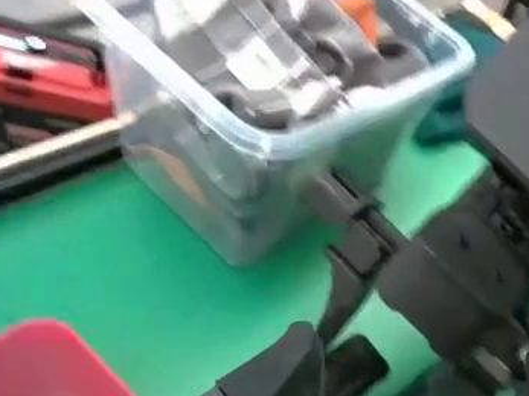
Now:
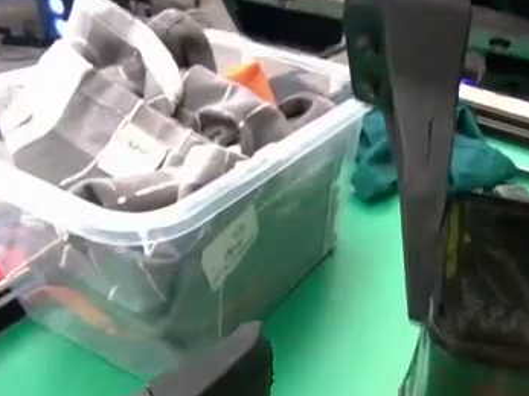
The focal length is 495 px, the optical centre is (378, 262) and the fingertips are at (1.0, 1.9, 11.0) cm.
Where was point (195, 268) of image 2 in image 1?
[284, 176]
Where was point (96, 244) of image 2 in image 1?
[225, 142]
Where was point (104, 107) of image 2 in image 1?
[243, 17]
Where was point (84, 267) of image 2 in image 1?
[200, 149]
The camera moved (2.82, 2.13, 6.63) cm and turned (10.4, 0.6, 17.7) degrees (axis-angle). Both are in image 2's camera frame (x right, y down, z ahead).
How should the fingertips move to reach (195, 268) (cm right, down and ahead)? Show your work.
In image 1: (284, 176)
Lens distortion: small
Without the rotation = (284, 176) rotated by (-10.4, -0.6, -17.7) degrees = (272, 298)
Shift in x = 272 − 195 = 77 px
Pixels from centre = 272 − 378 = -106 px
Depth = (focal length × move right − pixels from centre × move ahead) ÷ shift = (495 × 2.82 − (-106) × 6.63) ÷ 77 = (1395.9 − (-702.78)) ÷ 77 = 2098.68 ÷ 77 = 27.3 cm
Right of the camera = (x − centre x) × depth ÷ focal length = (195 − 378) × 27.3 ÷ 495 = -10.1 cm
Down from the camera = (y − centre y) × depth ÷ focal length = (268 − 262) × 27.3 ÷ 495 = 0.3 cm
From the fingertips = (right, down, depth) − fingertips = (-10.1, 0.3, 27.3) − (1.0, 1.9, 11.0) = (-11.1, -1.6, 16.3) cm
Between the fingers? no
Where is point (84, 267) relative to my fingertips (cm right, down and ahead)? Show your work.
In image 1: (200, 149)
Lens distortion: small
Without the rotation = (200, 149) rotated by (-10.4, -0.6, -17.7) degrees = (185, 298)
Shift in x = 185 − 84 = 101 px
Pixels from centre = 185 − 378 = -193 px
Depth = (focal length × move right − pixels from centre × move ahead) ÷ shift = (495 × 2.82 − (-193) × 6.63) ÷ 101 = (1395.9 − (-1279.59)) ÷ 101 = 2675.49 ÷ 101 = 26.5 cm
Right of the camera ≈ -15.9 cm
Down from the camera ≈ 0.3 cm
From the fingertips = (right, down, depth) − fingertips = (-15.9, 0.3, 26.5) − (1.0, 1.9, 11.0) = (-16.9, -1.6, 15.5) cm
Between the fingers? no
